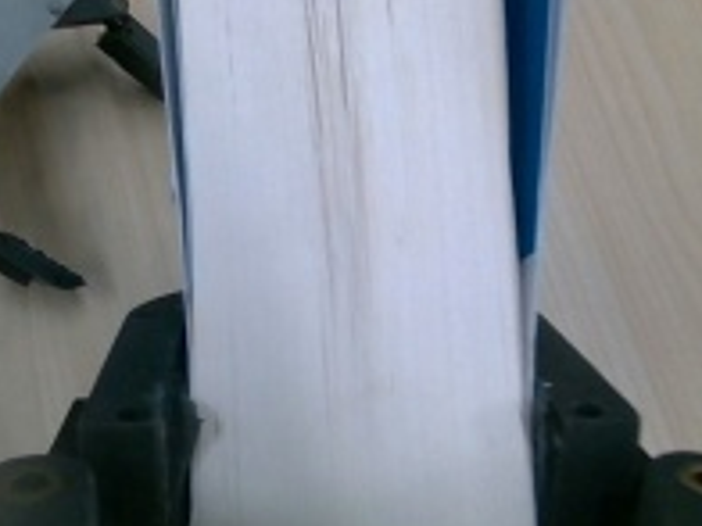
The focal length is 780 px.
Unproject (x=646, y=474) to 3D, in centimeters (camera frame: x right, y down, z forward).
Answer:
(2.8, 2.0, 7.6)

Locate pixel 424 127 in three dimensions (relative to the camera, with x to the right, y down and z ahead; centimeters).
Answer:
(0.7, -1.4, 8.3)

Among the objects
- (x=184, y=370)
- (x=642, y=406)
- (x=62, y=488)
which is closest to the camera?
(x=62, y=488)

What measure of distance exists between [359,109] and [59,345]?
0.262 meters

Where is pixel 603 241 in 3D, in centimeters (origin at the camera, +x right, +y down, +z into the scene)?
(10.4, -0.8, 34.0)

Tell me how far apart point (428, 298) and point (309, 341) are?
0.042 feet

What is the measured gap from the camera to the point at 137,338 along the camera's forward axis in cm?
9.1

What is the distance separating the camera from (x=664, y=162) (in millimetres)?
352

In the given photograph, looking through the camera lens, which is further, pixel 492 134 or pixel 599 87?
pixel 599 87

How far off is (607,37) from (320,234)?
324mm

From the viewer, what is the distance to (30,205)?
0.328 metres

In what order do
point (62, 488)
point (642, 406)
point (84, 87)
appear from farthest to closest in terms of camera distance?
point (84, 87) → point (642, 406) → point (62, 488)

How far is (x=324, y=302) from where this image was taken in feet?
0.267

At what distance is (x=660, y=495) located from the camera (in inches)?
2.81

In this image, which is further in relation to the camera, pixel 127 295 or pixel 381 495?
pixel 127 295

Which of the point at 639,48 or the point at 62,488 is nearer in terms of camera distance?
the point at 62,488

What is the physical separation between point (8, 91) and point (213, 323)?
0.309 metres

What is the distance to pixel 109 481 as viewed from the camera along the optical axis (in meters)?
0.072

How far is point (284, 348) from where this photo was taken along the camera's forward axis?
8.1cm

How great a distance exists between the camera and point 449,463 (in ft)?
0.262

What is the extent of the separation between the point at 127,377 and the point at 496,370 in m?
0.039

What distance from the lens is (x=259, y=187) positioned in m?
0.083

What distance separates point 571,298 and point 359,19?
0.872 ft
